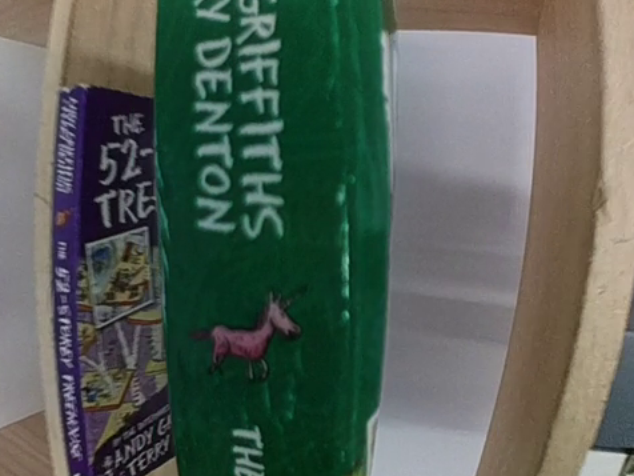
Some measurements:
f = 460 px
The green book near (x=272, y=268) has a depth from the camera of 5 cm.
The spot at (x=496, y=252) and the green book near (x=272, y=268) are 46 cm apart.
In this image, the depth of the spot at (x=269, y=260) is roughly 5 cm.
